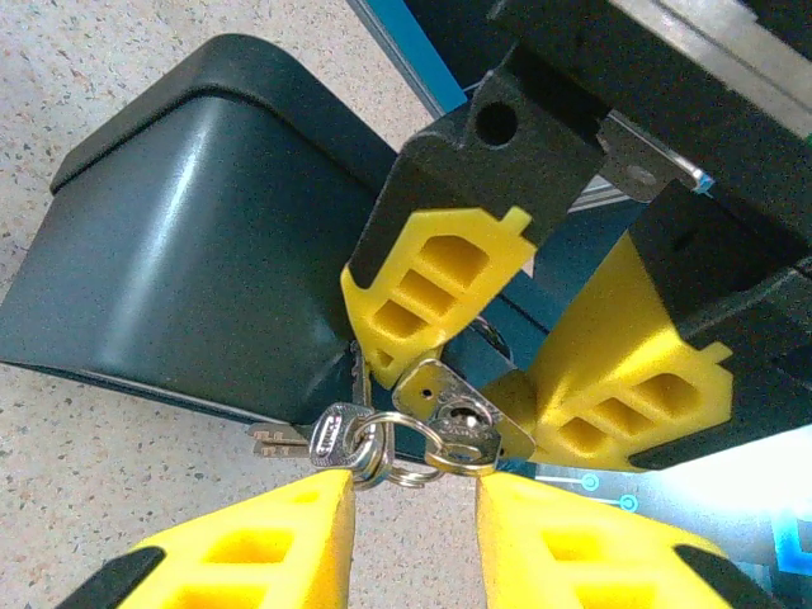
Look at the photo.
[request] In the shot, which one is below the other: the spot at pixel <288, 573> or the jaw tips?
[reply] the spot at pixel <288, 573>
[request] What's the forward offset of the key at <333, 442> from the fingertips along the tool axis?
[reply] 1 centimetre
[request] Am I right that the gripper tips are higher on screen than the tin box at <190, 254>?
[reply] no
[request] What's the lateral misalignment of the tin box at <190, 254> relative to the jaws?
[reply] left by 4 centimetres
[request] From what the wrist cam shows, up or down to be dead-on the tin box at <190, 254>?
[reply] up
